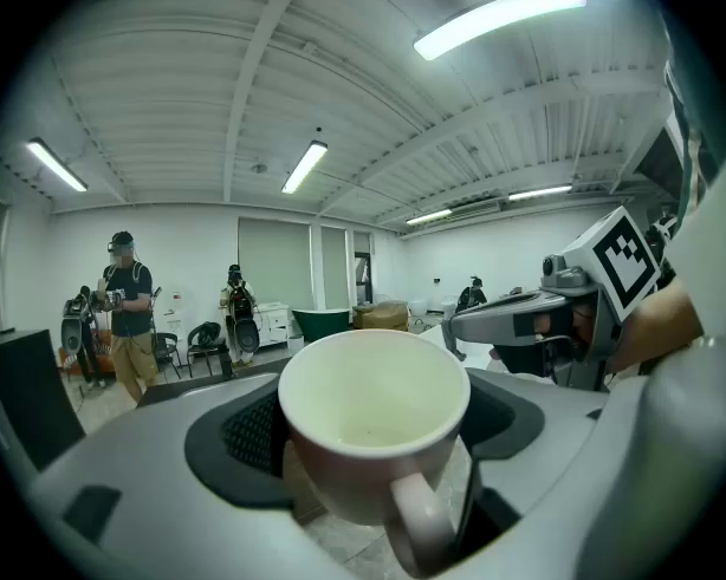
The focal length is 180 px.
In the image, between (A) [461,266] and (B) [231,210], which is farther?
(A) [461,266]

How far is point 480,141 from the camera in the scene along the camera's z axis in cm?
156.4

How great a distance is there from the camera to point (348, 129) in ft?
5.121

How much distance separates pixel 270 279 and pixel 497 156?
14.249 ft

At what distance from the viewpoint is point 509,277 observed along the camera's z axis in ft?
11.611

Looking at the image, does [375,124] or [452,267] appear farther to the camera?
[452,267]

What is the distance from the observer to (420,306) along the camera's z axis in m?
4.893

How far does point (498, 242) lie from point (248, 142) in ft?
16.889

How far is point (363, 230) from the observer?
4.741 metres

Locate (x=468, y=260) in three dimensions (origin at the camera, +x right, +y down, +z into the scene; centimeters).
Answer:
(280.8, -78.5, 427.2)

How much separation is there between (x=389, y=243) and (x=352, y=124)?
402.3 cm

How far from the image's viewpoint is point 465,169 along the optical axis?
2260 mm

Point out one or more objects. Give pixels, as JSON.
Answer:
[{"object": "mug", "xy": [374, 404]}]

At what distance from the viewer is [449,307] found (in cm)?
418.1

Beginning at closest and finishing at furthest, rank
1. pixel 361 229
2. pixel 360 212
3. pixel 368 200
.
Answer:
pixel 368 200, pixel 360 212, pixel 361 229

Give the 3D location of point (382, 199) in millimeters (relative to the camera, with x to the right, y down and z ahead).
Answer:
(399, -1902, 3456)

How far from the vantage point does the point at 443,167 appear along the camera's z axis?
225.7 cm

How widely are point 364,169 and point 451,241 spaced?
130.55 inches
